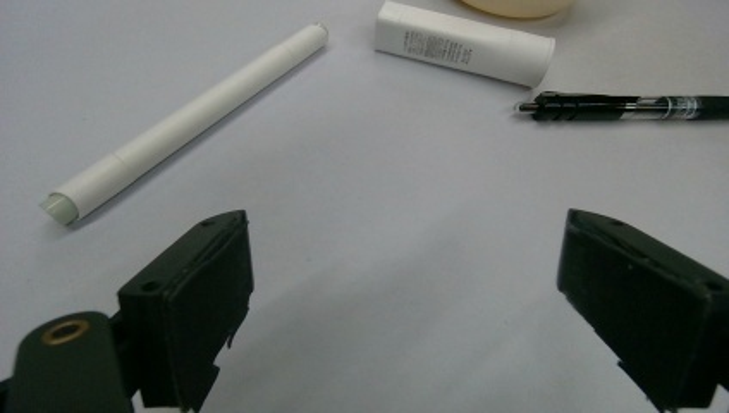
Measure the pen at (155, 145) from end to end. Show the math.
True span ≈ 14.5 cm
Edges: (50, 216), (326, 31)
Span in pixels = √((326 - 50)² + (216 - 31)²) = 332 px
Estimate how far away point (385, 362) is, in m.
0.120
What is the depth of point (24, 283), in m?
0.125
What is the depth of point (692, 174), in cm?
17.5
